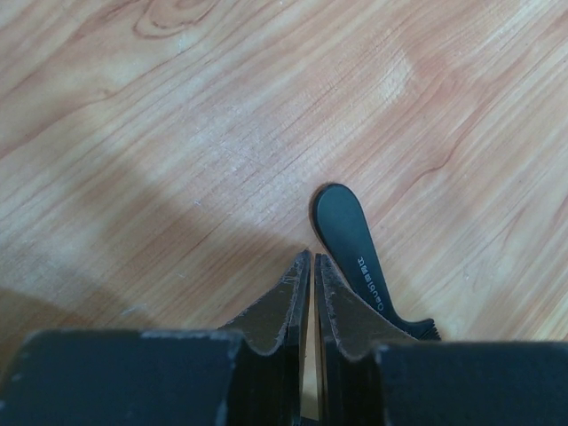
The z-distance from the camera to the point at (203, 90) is 0.125 m.
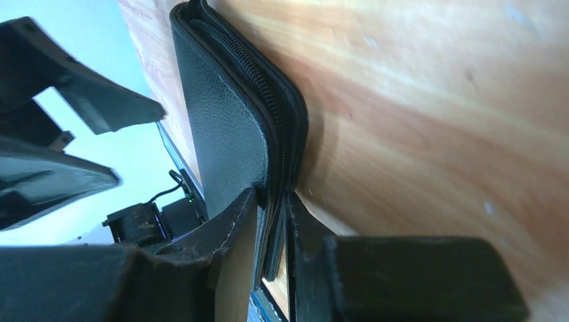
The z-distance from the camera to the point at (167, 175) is 0.825 m.
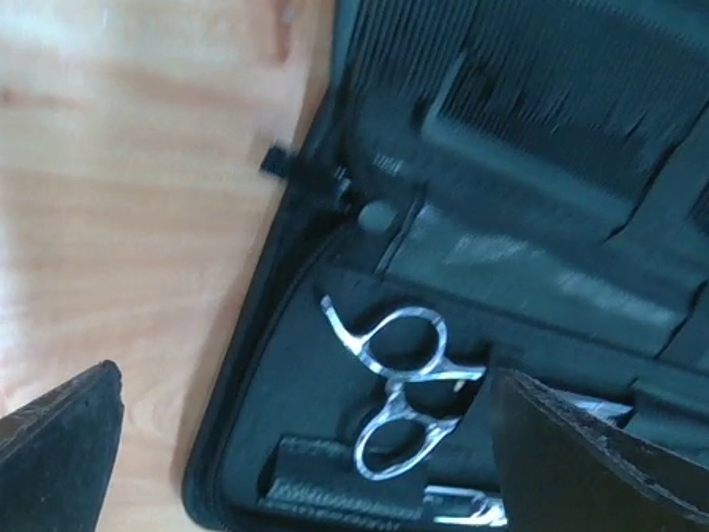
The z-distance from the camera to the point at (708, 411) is 0.259 m.
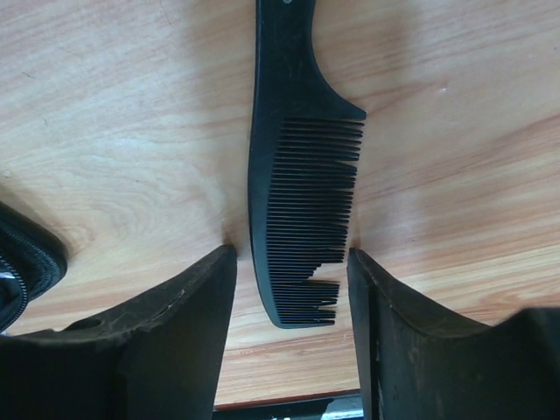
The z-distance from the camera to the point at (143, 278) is 0.166 m.
